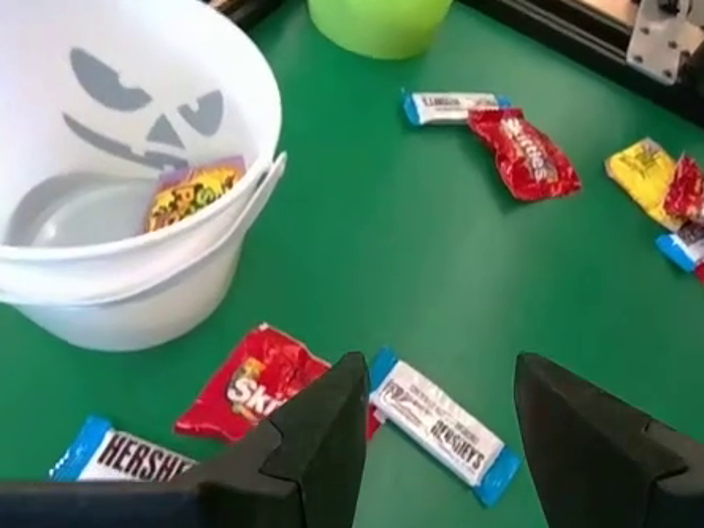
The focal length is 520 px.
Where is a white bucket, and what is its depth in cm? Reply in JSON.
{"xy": [83, 191], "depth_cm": 28.7}
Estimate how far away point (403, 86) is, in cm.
40.8
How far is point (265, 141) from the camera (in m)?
0.200
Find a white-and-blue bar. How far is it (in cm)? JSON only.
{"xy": [438, 424], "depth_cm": 27.0}
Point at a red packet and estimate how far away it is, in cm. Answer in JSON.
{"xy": [259, 386], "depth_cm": 25.7}
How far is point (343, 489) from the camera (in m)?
0.080
